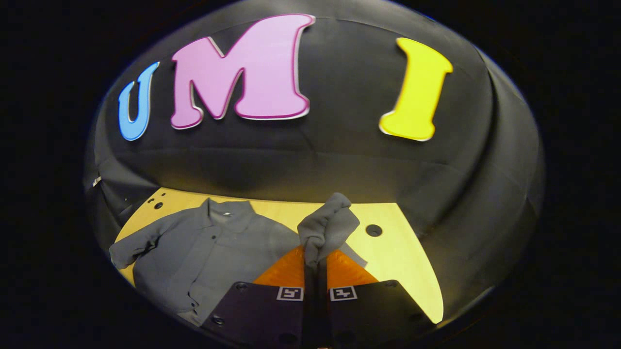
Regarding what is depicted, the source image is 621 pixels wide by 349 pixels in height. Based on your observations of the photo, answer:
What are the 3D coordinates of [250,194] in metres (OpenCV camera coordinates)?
(-0.204, 0.057, 0.492)

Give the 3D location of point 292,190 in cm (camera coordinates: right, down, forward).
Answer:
(-5.6, 3.9, 47.5)

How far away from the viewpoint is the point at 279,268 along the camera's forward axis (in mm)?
94

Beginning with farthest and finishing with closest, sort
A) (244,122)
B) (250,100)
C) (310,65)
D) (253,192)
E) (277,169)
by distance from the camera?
(253,192) → (277,169) → (244,122) → (250,100) → (310,65)

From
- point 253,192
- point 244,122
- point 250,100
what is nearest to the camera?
point 250,100

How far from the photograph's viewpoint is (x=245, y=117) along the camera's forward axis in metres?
0.292

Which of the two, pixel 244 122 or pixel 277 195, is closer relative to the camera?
pixel 244 122

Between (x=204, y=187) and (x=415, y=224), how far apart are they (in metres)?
0.871

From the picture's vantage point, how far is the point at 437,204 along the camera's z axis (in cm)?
48.6

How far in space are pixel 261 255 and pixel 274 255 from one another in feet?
0.103

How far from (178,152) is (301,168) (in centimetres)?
38.8

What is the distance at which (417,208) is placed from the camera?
0.523 meters

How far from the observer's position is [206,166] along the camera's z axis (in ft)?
1.289

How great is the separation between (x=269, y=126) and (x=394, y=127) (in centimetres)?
29.2

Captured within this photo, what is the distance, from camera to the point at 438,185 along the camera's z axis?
452mm

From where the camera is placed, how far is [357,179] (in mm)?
441

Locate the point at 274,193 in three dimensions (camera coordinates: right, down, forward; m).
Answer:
(-0.116, 0.051, 0.486)

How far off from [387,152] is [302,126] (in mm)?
234

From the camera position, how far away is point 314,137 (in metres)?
0.341

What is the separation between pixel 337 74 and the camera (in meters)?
0.242

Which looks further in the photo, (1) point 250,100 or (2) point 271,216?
(2) point 271,216

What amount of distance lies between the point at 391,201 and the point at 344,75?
1.613 feet

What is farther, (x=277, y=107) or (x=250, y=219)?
(x=250, y=219)
